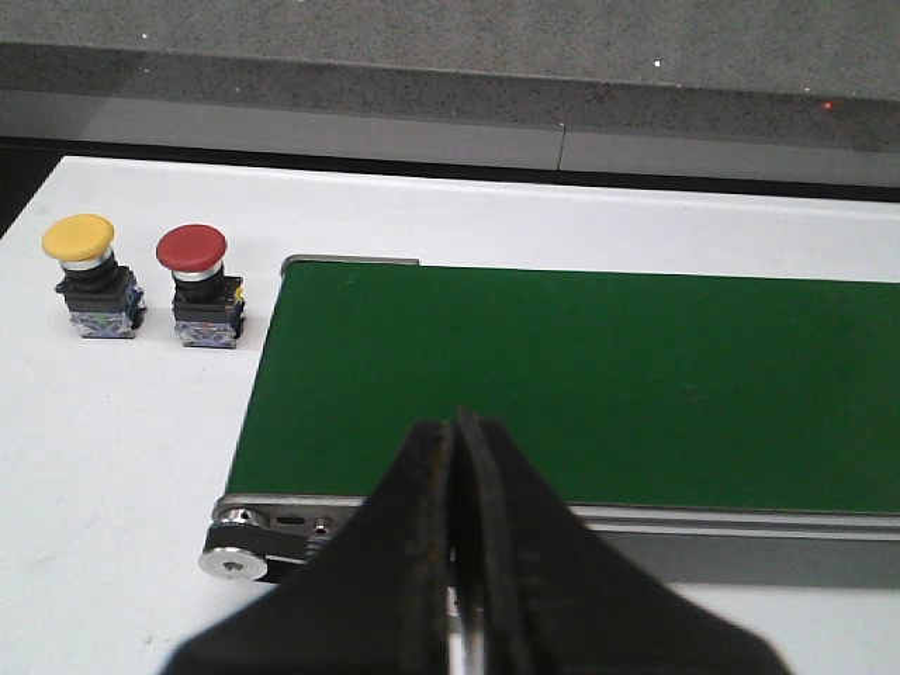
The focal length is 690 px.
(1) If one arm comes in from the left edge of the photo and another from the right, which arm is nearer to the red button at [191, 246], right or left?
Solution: left
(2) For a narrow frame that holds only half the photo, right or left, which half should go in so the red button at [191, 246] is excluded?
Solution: right
